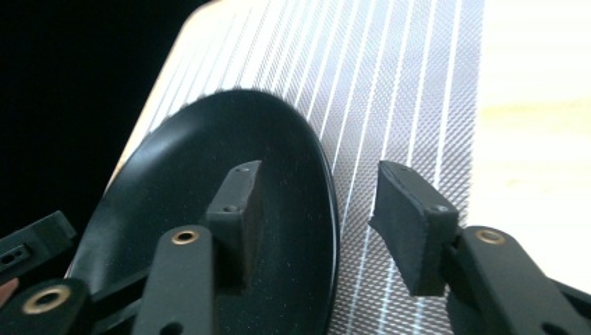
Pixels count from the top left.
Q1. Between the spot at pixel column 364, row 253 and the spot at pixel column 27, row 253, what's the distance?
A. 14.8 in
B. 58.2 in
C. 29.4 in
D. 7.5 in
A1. D.

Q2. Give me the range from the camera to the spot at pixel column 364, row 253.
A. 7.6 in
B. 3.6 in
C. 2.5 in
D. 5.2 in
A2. D.

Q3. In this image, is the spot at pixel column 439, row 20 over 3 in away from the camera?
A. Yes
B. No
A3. A.

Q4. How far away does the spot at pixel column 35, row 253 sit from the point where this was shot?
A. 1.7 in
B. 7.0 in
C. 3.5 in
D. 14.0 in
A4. B.

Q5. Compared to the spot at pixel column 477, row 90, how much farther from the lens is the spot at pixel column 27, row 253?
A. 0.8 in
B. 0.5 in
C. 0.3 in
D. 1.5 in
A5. D.

